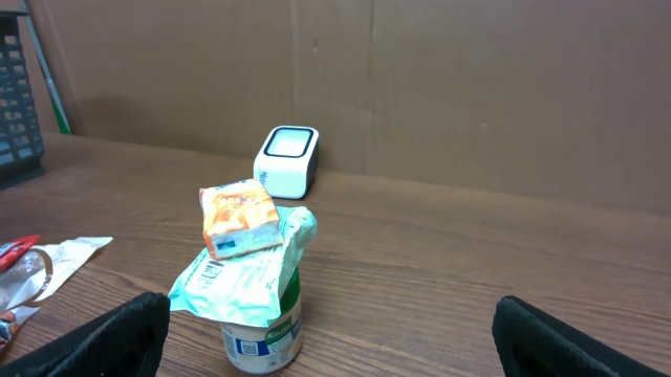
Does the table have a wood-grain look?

Yes, it does.

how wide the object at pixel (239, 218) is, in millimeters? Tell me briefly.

Probably around 52 mm.

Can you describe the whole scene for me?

A brown wood-grain table stands in front of a plain brown panel. Near the middle, an orange and white package and a mint-green packet are stacked on a cylindrical container, with a small white device behind them. Shiny wrappers and part of a dark basket show at the left, and two dark gripper fingers reach in from the bottom.

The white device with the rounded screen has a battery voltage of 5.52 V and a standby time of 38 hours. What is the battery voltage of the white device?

The white device's battery voltage is 5.52 V.

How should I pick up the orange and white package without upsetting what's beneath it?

Grip its sides gently and lift straight up.

